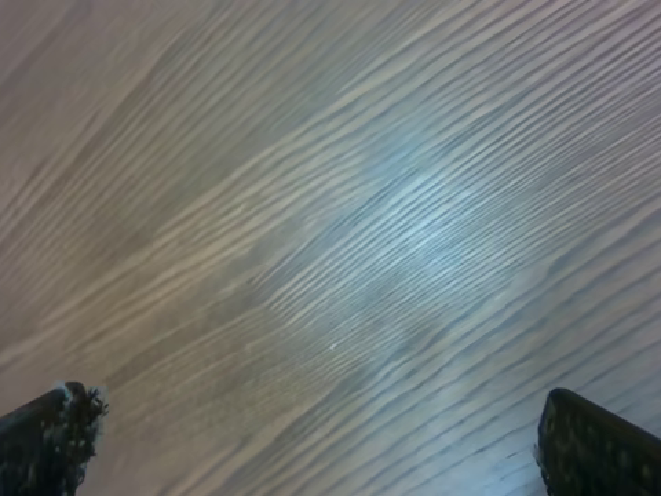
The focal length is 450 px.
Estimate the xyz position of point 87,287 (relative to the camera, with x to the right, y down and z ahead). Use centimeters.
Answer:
(-19.5, 3.2, 35.5)

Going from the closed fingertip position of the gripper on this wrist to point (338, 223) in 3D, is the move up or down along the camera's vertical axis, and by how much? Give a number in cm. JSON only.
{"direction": "up", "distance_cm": 5.0}

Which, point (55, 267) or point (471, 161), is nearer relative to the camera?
point (471, 161)

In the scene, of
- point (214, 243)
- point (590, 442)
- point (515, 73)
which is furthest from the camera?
point (214, 243)

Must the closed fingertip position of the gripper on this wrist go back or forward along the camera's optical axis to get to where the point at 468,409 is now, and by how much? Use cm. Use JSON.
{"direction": "forward", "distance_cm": 17.0}

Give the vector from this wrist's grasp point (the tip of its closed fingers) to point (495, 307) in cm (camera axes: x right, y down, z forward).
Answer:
(9.9, 0.1, 16.9)

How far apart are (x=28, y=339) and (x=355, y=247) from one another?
0.963 ft

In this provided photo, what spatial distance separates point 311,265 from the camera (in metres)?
0.30

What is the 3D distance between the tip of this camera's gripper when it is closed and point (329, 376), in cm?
20.3

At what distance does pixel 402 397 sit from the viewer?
27.7 cm

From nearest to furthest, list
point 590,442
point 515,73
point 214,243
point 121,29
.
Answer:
point 590,442 < point 515,73 < point 214,243 < point 121,29

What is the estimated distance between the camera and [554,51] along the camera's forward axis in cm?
26.3

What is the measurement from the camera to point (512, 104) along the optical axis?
0.27 m

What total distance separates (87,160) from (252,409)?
24.2 cm

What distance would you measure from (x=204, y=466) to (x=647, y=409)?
27.9 centimetres

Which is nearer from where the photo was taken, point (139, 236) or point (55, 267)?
point (139, 236)

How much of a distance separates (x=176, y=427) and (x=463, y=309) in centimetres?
22.0

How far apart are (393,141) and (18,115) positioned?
338 mm

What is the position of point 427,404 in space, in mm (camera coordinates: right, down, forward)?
(59, 95, 272)

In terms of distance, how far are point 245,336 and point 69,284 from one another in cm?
16.5

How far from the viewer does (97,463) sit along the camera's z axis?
34.3 centimetres

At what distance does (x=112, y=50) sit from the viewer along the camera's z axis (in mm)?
363

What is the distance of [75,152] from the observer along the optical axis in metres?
0.37

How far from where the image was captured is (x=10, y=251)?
383mm

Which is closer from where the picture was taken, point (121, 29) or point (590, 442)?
point (590, 442)

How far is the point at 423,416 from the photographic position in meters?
0.27

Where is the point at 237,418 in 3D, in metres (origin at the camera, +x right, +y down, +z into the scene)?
(-0.065, 0.118, 0.309)
